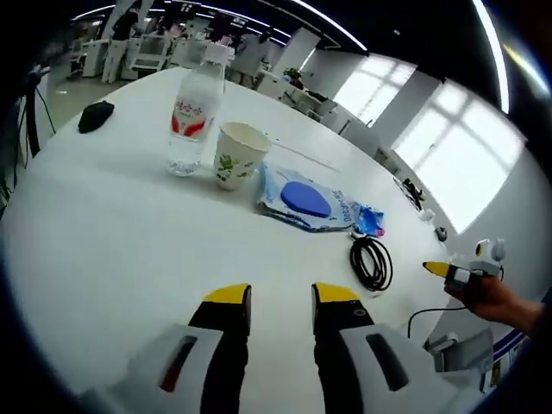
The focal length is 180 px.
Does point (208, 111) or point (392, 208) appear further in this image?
point (392, 208)

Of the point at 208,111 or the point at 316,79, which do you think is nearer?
the point at 208,111

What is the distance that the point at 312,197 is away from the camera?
340 mm

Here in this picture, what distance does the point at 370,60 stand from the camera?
9.731 ft

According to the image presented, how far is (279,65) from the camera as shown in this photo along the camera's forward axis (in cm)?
416.5

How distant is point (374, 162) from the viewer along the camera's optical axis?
1.20 meters

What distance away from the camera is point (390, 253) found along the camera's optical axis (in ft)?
1.30

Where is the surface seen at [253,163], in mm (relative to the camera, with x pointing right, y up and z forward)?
(-36, 53, 227)

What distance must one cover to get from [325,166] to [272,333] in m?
0.48

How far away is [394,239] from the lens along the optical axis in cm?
47.3

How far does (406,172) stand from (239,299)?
2855 millimetres

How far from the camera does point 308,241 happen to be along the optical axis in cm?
27.2

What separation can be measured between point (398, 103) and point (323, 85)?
2.71 meters

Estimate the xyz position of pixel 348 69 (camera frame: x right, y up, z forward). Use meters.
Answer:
(1.776, 3.559, 3.551)

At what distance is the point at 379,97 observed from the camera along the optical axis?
9.195 ft

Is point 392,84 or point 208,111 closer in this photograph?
point 208,111

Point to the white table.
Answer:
(112, 242)

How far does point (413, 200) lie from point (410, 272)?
1.17 m
